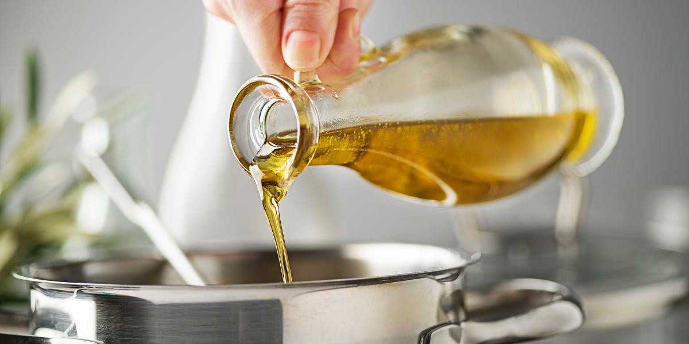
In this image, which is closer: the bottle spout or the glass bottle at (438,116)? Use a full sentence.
Comparing how far the bottle spout and the glass bottle at (438,116) are from the camera, the nearer is the bottle spout.

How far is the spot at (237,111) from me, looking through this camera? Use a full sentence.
The range from the camera to the spot at (237,111) is 295 mm.

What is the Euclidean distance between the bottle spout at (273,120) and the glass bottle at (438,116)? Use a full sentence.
As the crow flies, the bottle spout at (273,120) to the glass bottle at (438,116) is 77 mm.

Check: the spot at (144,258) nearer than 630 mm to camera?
Yes

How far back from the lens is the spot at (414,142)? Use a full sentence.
Seen from the camera, the spot at (414,142) lies at a depth of 333 mm.

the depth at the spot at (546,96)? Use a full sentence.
The depth at the spot at (546,96) is 379 mm.

